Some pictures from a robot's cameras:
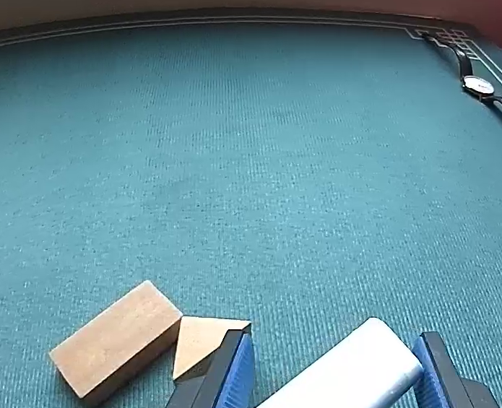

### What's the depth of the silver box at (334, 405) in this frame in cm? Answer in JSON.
{"value_cm": 9.5}

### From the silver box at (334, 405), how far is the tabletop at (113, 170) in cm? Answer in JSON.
{"value_cm": 21.6}

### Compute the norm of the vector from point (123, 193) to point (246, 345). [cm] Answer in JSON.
{"value_cm": 16.5}

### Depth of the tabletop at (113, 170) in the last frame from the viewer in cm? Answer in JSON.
{"value_cm": 27.1}

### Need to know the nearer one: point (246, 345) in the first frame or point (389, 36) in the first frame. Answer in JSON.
{"value": "point (246, 345) in the first frame"}

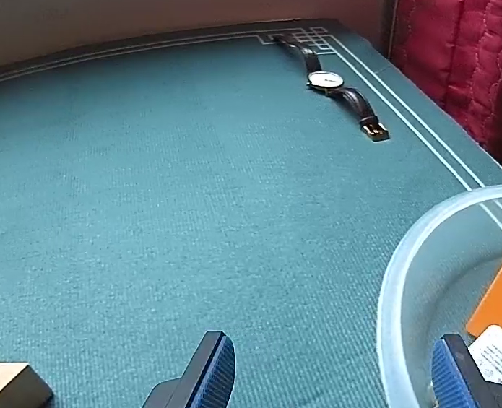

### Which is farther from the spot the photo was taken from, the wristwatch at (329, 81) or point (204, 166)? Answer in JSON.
{"value": "wristwatch at (329, 81)"}

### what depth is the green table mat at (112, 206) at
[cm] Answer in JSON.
{"value_cm": 26.7}

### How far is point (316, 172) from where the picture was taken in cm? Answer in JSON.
{"value_cm": 29.1}

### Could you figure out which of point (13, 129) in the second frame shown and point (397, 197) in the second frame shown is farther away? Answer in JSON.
{"value": "point (13, 129) in the second frame shown"}

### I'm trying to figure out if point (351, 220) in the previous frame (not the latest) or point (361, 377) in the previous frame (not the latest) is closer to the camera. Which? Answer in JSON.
{"value": "point (361, 377) in the previous frame (not the latest)"}

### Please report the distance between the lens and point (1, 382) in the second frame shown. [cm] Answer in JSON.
{"value_cm": 15.1}

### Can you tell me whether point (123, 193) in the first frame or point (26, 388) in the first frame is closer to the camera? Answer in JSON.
{"value": "point (26, 388) in the first frame"}

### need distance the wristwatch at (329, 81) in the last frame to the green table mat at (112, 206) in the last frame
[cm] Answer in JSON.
{"value_cm": 21.4}

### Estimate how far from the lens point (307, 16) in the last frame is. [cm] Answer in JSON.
{"value_cm": 50.4}

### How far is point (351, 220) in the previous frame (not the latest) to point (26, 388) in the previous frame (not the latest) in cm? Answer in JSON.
{"value_cm": 19.3}

